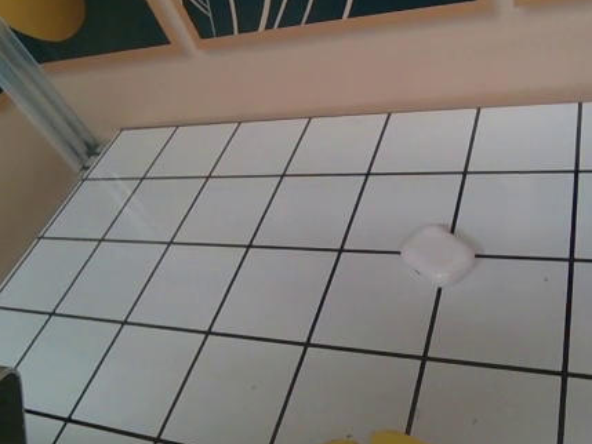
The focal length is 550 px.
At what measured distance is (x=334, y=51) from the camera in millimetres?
594

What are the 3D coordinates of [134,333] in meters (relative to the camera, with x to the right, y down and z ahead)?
(-0.152, 0.106, 0.527)

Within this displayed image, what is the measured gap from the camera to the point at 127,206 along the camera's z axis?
67.7 centimetres

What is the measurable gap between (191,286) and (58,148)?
40.3 centimetres

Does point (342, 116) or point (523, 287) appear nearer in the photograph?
point (523, 287)

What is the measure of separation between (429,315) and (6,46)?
63.6cm

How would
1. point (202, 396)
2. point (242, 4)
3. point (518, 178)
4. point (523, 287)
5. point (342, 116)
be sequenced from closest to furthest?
point (523, 287) < point (202, 396) < point (518, 178) < point (242, 4) < point (342, 116)

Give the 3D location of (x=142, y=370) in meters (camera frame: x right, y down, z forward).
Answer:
(-0.136, 0.132, 0.491)

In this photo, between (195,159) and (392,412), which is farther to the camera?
(195,159)

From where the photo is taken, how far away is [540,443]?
0.326 m

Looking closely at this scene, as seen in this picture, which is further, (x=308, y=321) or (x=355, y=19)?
(x=355, y=19)

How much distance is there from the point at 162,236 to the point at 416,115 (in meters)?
0.308

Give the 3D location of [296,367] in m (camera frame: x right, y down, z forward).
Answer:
(0.000, 0.117, 0.434)

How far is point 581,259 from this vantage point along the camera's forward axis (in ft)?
1.329

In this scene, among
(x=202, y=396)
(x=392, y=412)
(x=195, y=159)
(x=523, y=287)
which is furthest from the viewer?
(x=195, y=159)

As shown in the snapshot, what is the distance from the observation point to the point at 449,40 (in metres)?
0.539

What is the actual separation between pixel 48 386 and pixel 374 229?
1.103ft

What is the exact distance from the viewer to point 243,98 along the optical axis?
68.9cm

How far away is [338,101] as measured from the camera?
0.642 m

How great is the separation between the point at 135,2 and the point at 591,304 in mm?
557

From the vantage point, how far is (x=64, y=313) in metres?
0.583

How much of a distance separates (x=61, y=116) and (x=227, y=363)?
511 mm

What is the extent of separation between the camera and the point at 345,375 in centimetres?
41.3
